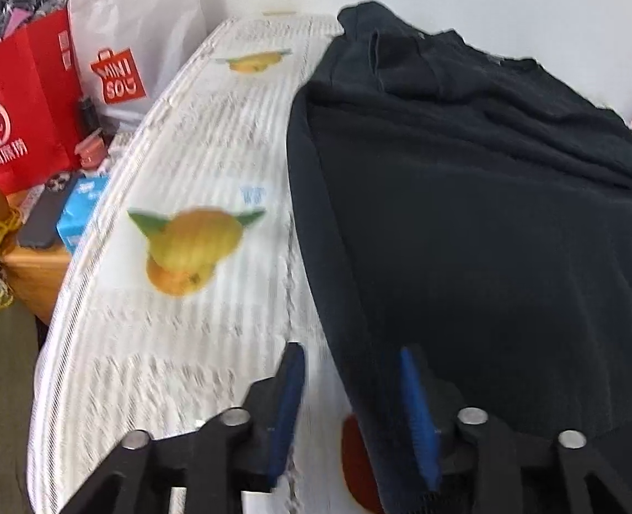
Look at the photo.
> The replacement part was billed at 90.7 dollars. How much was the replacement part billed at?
90.7 dollars
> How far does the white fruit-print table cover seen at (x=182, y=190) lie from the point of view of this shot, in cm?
~20.5 centimeters
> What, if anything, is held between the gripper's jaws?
The open jaws do not appear to be holding anything.
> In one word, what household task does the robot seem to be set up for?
Folding
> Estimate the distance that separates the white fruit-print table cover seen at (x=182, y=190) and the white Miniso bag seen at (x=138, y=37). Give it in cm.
~36.5 centimeters
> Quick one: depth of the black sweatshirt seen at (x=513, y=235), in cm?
~19.5 centimeters
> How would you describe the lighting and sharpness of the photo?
Evenly lit, slightly soft
